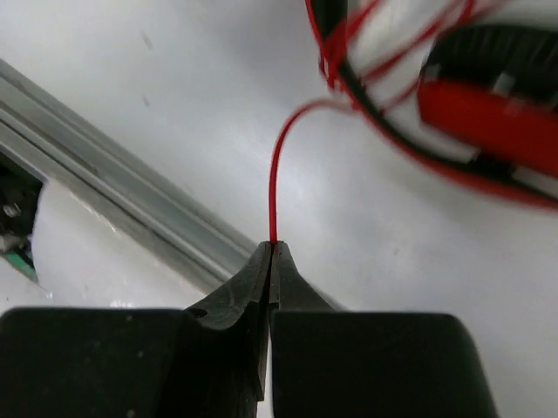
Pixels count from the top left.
- Please determine whether pixel (248, 272) is closer to the camera than the aluminium rail near (130, 186). Reply YES or NO.
- YES
- What depth would a depth sensor at the camera report for pixel (472, 240)?
- 210 mm
- camera to pixel (513, 123) distance pls
- 122 mm
- Which would the camera see as farther away: pixel (540, 64) or pixel (248, 153)?
- pixel (248, 153)
